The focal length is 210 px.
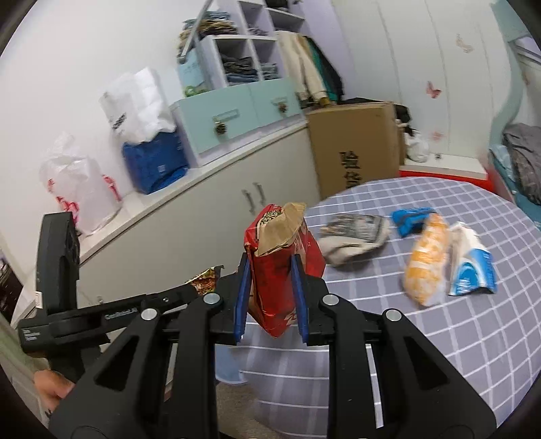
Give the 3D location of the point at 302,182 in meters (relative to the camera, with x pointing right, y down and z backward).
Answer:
(0.168, -0.140, -1.140)

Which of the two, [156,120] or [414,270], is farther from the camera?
[156,120]

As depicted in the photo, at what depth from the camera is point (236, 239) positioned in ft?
2.80

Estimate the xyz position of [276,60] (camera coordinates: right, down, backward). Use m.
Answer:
(0.032, -0.912, -1.059)

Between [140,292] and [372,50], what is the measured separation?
1958 mm

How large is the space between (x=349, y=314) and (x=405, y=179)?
18.88 inches

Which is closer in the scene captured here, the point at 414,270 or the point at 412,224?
the point at 414,270

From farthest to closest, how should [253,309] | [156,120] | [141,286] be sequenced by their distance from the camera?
[156,120], [141,286], [253,309]

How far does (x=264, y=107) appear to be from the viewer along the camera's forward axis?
981 mm

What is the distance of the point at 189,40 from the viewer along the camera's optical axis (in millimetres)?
649

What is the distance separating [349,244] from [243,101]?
870 millimetres

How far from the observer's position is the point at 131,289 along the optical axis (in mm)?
532

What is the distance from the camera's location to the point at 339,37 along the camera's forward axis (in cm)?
112.5

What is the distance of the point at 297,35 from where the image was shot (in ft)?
3.38

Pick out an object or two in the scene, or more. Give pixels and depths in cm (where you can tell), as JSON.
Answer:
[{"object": "red snack bag", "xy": [280, 267], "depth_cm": 11.5}, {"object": "blue wrapper", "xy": [410, 218], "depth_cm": 28.0}, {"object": "grey checked cloth", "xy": [456, 334]}, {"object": "white-blue bag", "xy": [469, 267]}, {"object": "orange bag", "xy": [427, 260], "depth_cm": 19.1}, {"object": "grey crumpled bag", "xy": [354, 238], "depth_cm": 26.4}]

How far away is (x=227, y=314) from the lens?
0.07 metres

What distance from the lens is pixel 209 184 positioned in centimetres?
72.6

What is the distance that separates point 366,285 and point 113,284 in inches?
26.82
